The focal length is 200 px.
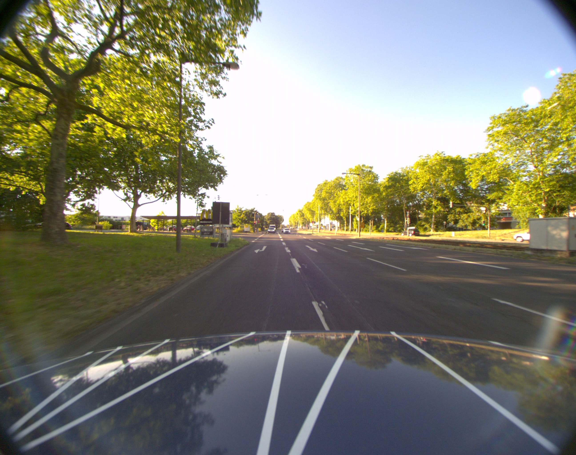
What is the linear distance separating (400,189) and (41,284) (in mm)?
62274

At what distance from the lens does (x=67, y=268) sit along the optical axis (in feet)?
18.8

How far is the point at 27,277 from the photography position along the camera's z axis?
4.85 m

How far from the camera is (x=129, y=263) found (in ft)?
23.5

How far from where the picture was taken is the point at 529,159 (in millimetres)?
31094

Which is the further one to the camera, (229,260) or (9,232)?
(9,232)

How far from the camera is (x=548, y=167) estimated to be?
94.2 feet

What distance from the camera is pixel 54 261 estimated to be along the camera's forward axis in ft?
20.2

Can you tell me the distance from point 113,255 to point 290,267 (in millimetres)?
6932

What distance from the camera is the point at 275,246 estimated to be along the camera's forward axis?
60.6 feet

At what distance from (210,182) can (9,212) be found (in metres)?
23.0

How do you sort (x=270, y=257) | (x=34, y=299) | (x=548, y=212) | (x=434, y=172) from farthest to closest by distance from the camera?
(x=434, y=172) → (x=548, y=212) → (x=270, y=257) → (x=34, y=299)

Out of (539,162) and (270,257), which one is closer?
(270,257)

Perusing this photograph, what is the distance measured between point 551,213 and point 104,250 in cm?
5661

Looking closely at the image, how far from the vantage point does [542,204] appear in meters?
30.2

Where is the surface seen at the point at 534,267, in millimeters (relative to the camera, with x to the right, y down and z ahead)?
(10498, 1611, 8642)

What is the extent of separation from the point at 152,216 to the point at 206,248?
37.9m

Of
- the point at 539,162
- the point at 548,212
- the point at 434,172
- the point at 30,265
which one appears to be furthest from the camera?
the point at 434,172

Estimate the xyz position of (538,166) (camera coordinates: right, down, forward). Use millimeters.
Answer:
(35030, -8821, 28384)

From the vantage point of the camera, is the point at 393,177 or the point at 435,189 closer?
the point at 435,189

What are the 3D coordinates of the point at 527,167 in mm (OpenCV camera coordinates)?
(39304, -10248, 33437)

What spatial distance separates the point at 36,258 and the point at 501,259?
63.0 feet

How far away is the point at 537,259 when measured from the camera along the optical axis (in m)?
9.59
